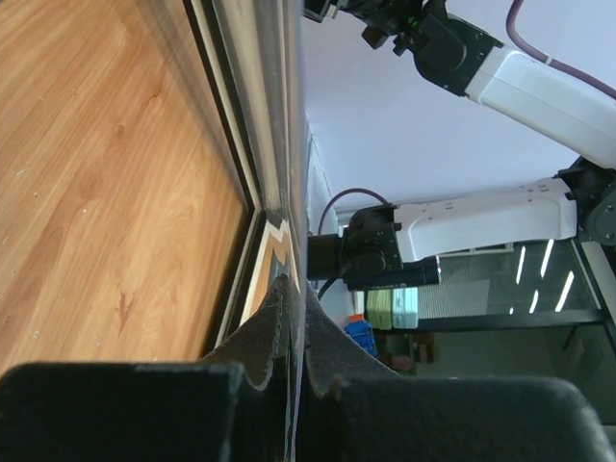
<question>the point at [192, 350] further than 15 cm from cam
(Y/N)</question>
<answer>Y</answer>
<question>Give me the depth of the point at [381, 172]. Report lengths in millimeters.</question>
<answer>864 mm</answer>
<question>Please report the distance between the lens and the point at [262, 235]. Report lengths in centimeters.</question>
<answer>41.1 cm</answer>
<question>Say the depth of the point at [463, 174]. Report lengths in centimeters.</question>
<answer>85.2 cm</answer>
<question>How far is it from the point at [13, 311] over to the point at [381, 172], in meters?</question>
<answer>0.758 m</answer>
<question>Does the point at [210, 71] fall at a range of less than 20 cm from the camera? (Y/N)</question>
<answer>N</answer>
